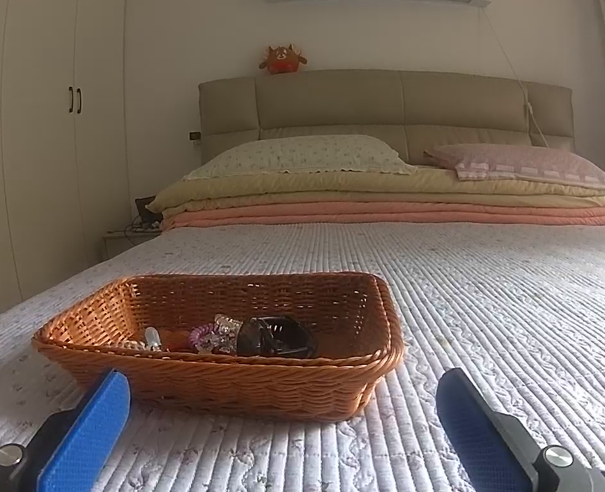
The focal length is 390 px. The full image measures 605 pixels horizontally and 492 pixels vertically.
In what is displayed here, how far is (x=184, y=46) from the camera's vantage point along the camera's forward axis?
184.6cm

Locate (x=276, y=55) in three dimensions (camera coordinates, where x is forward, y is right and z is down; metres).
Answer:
(1.770, -0.120, -0.935)

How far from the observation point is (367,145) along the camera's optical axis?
1.253 meters

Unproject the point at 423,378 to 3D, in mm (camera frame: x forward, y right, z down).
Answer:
(306, 102, 109)

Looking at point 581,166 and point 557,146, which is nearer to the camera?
point 581,166

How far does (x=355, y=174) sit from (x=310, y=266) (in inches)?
22.77

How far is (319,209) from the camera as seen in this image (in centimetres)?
118.8

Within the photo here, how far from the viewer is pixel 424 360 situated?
337 mm

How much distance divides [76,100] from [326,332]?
1.723 m

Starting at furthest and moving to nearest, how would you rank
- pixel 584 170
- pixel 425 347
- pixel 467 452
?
pixel 584 170
pixel 425 347
pixel 467 452

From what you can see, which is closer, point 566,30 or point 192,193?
point 192,193

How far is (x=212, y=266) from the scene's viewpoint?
0.711 m

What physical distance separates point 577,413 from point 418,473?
0.474 ft

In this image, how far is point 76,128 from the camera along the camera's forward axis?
154.4cm

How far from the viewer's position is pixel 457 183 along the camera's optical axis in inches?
45.36

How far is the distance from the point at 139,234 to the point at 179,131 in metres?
0.607

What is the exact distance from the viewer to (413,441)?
0.756ft

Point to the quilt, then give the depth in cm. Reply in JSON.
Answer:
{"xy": [480, 314], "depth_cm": 43.6}
